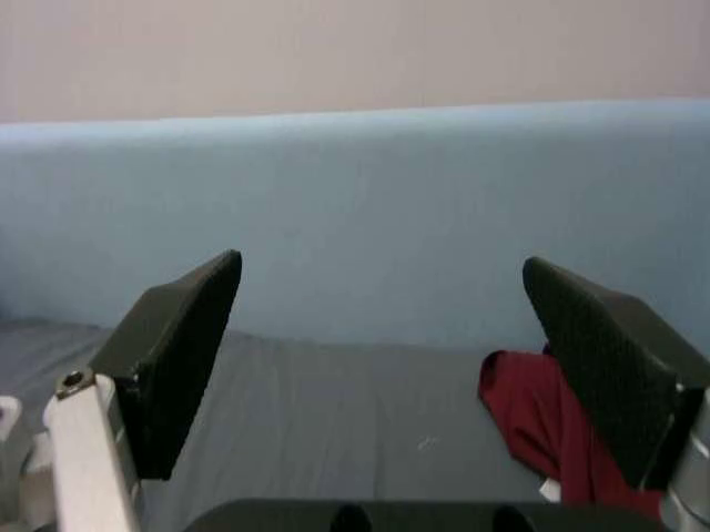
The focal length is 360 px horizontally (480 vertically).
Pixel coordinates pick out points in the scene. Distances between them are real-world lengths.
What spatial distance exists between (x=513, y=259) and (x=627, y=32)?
17.08 inches

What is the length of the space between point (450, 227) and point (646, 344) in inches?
26.68

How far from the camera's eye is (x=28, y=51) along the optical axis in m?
0.930

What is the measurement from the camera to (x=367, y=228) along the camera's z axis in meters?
0.766

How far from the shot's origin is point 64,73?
3.064 ft

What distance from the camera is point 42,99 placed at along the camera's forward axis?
37.79 inches

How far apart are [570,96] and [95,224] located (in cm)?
111.8

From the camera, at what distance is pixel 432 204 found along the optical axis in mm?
737

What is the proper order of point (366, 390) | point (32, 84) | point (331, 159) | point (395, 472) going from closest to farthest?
1. point (395, 472)
2. point (366, 390)
3. point (331, 159)
4. point (32, 84)

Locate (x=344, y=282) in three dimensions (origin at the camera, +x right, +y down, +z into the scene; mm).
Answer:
(-16, 25, 795)

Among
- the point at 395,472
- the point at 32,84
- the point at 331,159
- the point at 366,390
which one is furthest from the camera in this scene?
the point at 32,84

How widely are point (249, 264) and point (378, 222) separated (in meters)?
0.302

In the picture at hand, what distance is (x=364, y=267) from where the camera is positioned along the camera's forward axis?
0.783m

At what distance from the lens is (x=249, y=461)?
483 millimetres

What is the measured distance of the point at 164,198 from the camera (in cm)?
82.4

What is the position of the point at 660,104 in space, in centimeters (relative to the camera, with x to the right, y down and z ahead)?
(57.8, -22.8, 67.4)

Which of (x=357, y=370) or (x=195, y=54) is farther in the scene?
(x=195, y=54)

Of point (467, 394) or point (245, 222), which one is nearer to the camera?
point (467, 394)

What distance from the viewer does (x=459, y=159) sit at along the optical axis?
0.713m

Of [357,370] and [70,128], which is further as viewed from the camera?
[70,128]

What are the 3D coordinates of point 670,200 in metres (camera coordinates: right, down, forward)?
(0.595, -0.093, 0.671)

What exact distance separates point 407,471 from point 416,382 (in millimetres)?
155

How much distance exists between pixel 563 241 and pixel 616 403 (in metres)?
0.720
